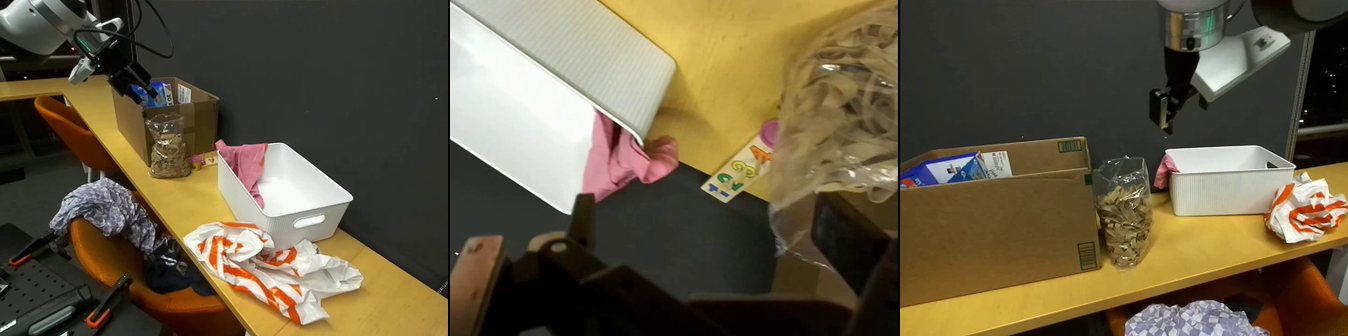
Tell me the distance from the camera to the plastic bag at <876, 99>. 339 mm
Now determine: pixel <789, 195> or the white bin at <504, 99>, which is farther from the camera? the white bin at <504, 99>
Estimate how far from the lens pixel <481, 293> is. 89 mm
